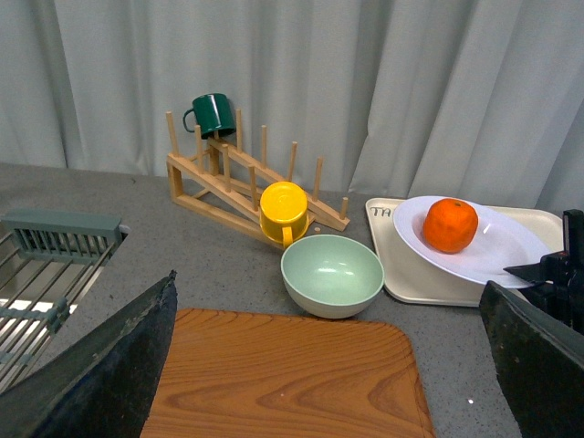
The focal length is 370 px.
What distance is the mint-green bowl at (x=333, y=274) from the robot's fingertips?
17.3 in
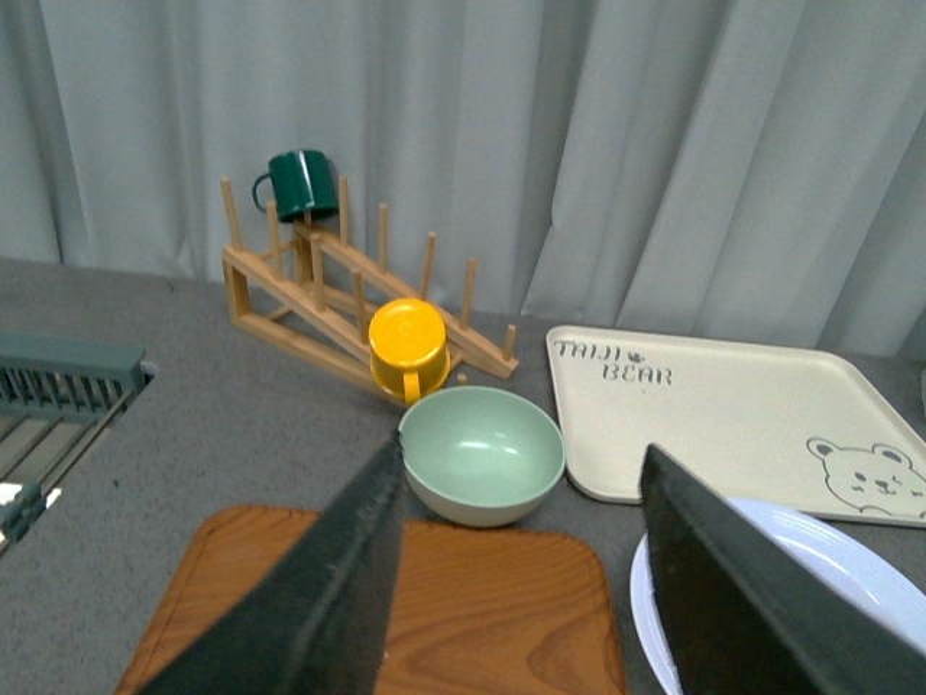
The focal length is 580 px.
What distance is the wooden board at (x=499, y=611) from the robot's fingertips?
13.0 in
